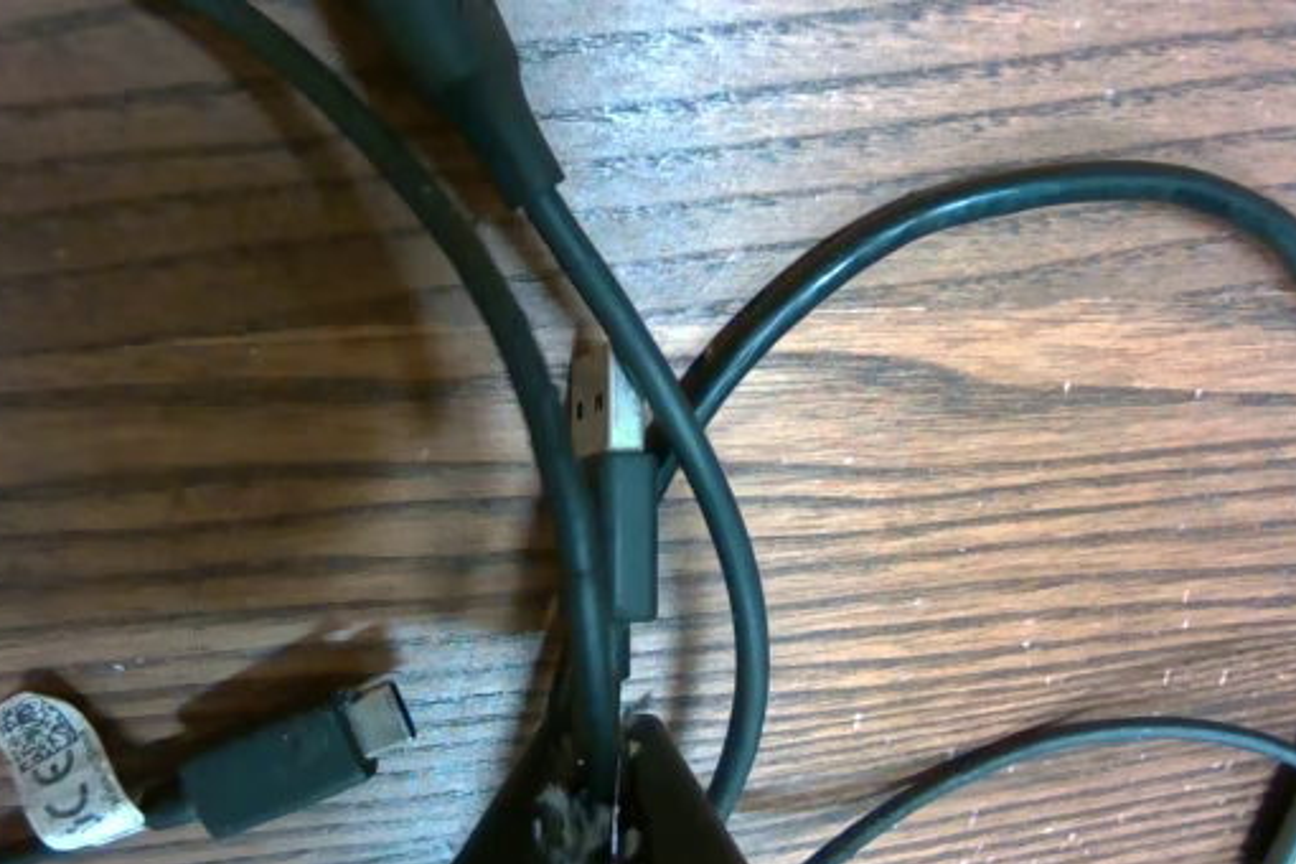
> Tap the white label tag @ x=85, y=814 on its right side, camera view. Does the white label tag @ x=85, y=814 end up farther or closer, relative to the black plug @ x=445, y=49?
Farther.
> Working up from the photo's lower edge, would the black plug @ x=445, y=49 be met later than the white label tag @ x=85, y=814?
Yes.
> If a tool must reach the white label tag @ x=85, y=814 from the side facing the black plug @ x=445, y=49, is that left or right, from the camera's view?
Right.
